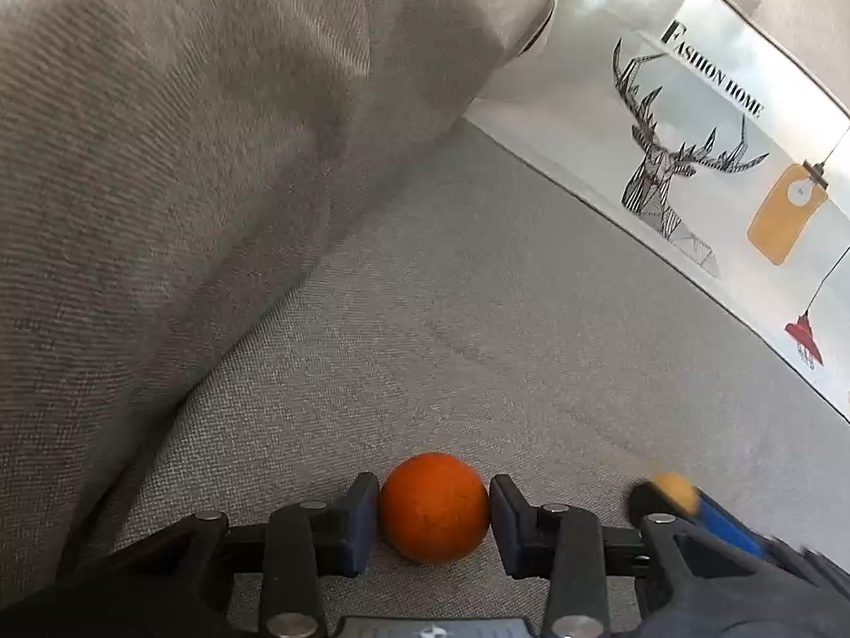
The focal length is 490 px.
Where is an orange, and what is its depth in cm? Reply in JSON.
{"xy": [434, 508], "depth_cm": 13.2}
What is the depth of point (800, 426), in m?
0.35
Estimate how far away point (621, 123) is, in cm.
40.6
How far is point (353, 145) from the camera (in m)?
0.15
